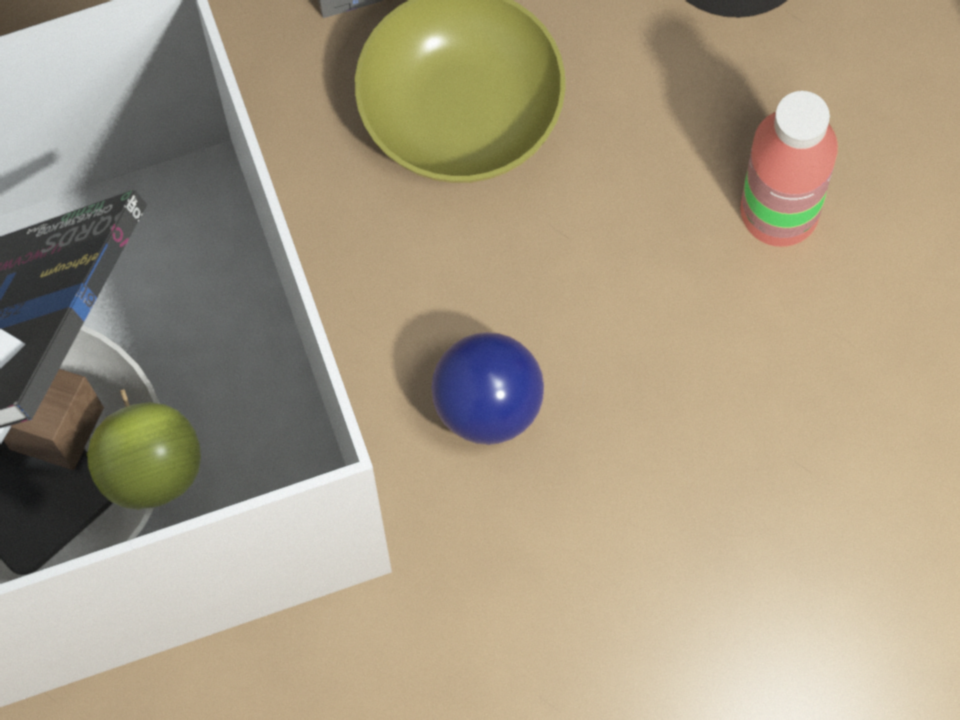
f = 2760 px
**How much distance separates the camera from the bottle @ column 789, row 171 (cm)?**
Somewhere near 159 centimeters.

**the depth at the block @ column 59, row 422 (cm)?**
155 centimeters from the camera.

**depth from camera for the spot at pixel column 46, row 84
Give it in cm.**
About 156 centimeters from the camera.

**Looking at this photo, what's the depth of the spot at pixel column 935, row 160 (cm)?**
Close to 171 centimeters.

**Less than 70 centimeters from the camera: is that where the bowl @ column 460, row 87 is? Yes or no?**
No

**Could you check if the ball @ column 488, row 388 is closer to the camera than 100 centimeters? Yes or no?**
No

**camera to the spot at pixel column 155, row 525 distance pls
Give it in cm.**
164 centimeters, roughly.

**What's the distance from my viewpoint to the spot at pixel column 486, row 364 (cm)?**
160 centimeters.

